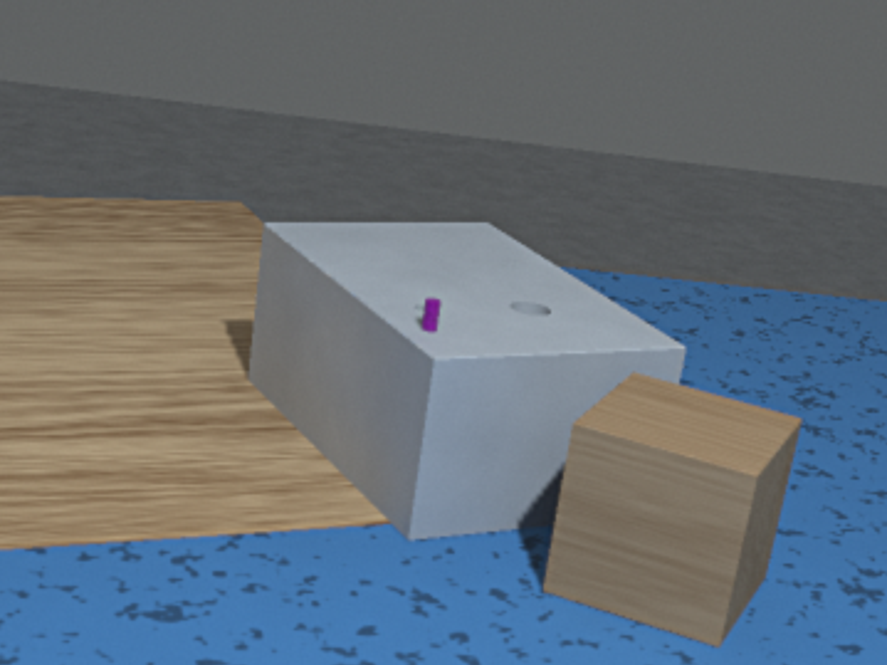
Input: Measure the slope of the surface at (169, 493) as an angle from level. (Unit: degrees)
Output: 0
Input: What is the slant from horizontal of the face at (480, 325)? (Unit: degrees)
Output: 0
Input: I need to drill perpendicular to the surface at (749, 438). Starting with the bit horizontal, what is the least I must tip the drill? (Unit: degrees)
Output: 90
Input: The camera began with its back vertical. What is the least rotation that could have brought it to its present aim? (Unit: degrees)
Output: 19
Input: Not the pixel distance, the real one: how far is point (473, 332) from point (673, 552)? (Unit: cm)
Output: 10
